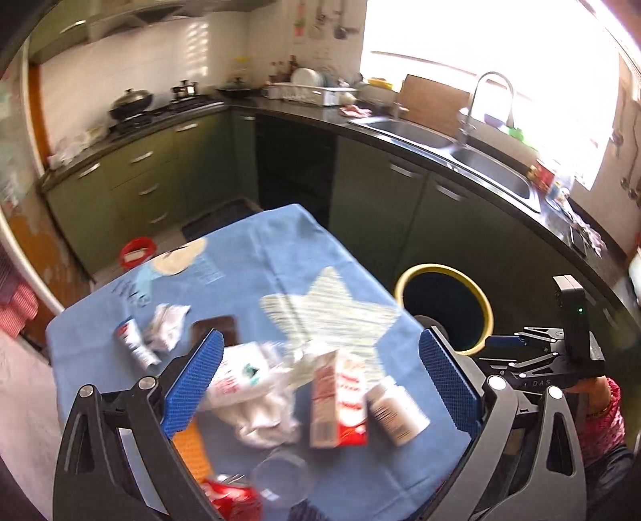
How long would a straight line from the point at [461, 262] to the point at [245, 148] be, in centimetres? Straight-line distance, the point at [461, 262] to the point at [245, 148]: 132.8 cm.
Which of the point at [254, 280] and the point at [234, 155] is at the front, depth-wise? Weighing the point at [254, 280] against the point at [234, 155] for camera distance, the nearer is the point at [254, 280].
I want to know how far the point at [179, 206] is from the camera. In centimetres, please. As far as I can tell, the point at [179, 206] is 138.2 cm from the camera.
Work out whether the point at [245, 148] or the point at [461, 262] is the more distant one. In this photo, of the point at [245, 148] and the point at [461, 262], the more distant one is the point at [245, 148].
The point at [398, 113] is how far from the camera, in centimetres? The point at [398, 113] sits 103.8 cm from the camera.
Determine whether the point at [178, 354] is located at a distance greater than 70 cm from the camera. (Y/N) N
